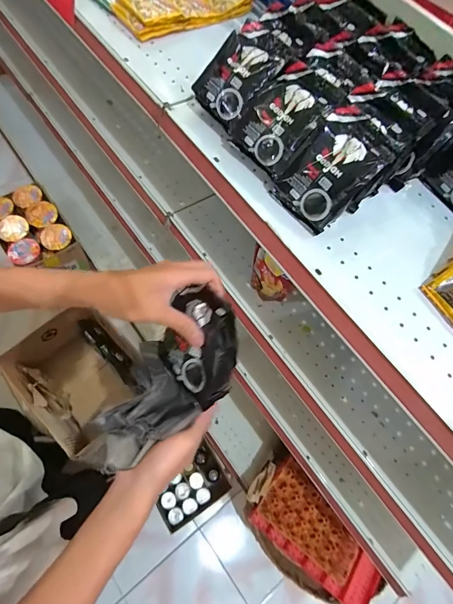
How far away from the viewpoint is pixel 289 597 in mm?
1116

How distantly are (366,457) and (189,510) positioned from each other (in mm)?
778

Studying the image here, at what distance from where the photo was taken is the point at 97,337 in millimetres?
911

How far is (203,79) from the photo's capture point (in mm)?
472

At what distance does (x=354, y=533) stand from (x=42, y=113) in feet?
5.022

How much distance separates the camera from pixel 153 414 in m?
0.407

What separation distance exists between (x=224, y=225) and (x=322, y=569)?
3.071 feet

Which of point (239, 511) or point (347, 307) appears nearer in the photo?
point (347, 307)

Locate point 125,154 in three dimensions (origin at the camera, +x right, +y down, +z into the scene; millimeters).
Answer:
(-227, -332, 775)

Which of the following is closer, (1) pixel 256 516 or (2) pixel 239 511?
(1) pixel 256 516

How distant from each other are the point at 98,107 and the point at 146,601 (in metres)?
1.448

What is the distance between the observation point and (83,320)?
0.899m

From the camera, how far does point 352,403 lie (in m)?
0.592

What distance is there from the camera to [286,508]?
97.3cm

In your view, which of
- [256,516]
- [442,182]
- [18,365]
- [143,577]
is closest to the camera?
[442,182]

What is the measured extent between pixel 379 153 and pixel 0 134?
2.017 metres

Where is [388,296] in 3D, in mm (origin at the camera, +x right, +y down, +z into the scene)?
(195, -6, 414)

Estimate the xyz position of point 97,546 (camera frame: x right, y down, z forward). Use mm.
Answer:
(-127, 241, 340)

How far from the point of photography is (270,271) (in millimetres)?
603

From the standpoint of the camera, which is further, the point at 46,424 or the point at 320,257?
the point at 46,424

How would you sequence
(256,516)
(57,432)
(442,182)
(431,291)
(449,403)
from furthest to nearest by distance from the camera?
(256,516)
(57,432)
(442,182)
(431,291)
(449,403)

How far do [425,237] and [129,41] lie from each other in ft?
1.810

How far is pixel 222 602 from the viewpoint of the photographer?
3.766 feet
